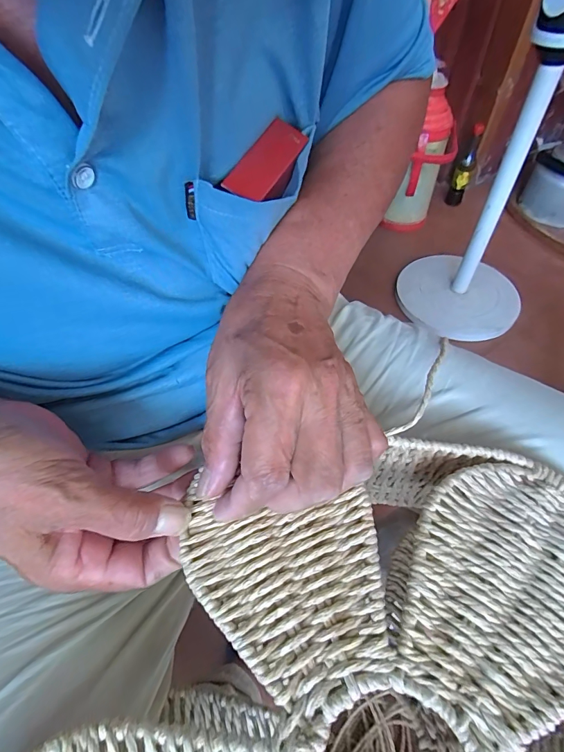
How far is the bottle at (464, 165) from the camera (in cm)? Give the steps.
Edge pixels: (479, 122), (449, 206)
True span ~ 28.1 cm
Span in the image = sqrt((479 - 449)**2 + (206 - 122)**2) = 89 px
Focal length ~ 390 px
Depth = focal length * true span / span in the image = 390 * 28.1 / 89 = 123.1 cm
